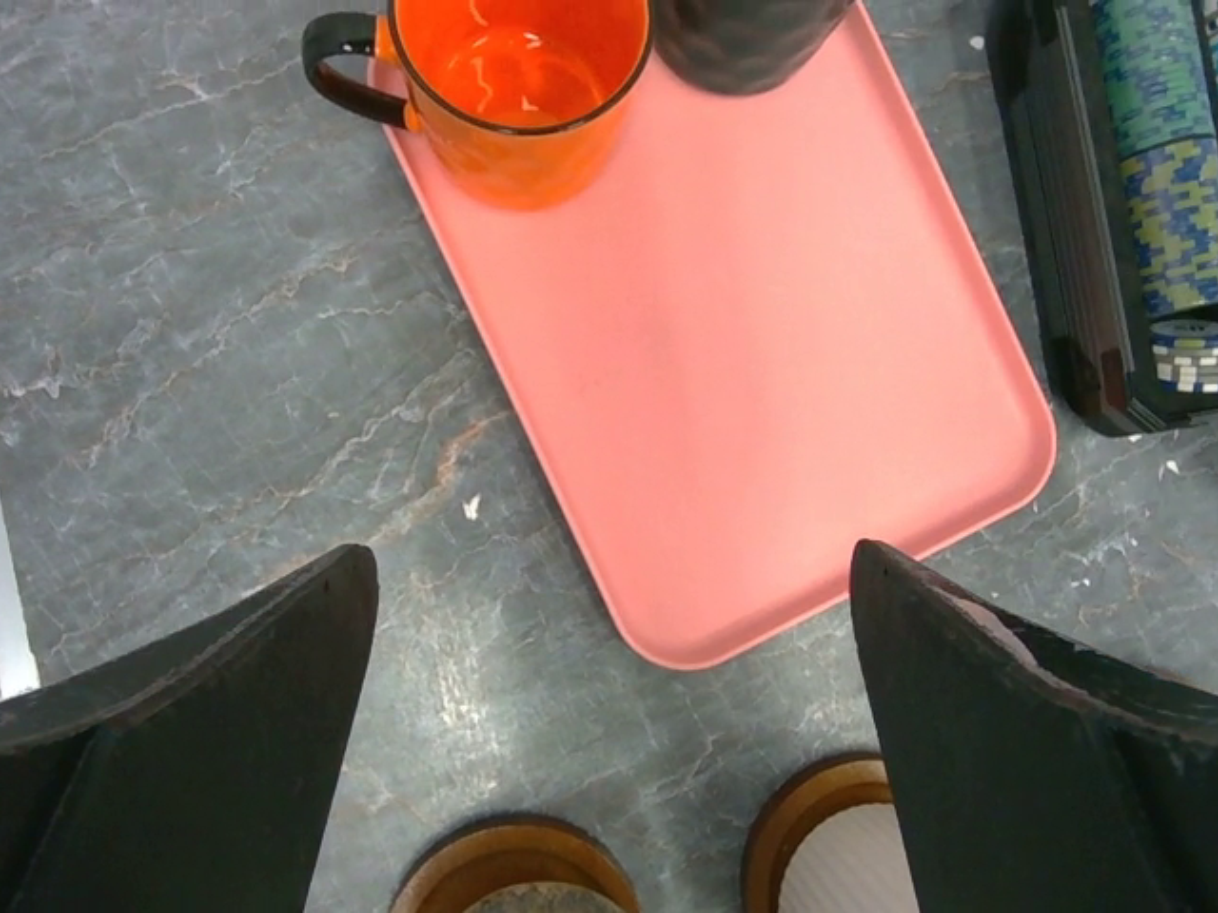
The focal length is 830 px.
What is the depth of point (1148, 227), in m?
0.337
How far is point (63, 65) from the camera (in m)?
0.339
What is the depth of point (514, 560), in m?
0.354
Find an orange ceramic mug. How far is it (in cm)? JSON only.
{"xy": [520, 67], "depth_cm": 35.8}
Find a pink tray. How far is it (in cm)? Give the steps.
Pixel: (760, 362)
Endpoints: (518, 414), (958, 210)
Size in the image = sqrt((958 - 518)**2 + (414 - 210)**2) = 485 px
Physical size ~ 22.0 cm
Depth = focal length * physical size / size in the image = 830 * 22.0 / 485 = 37.6 cm
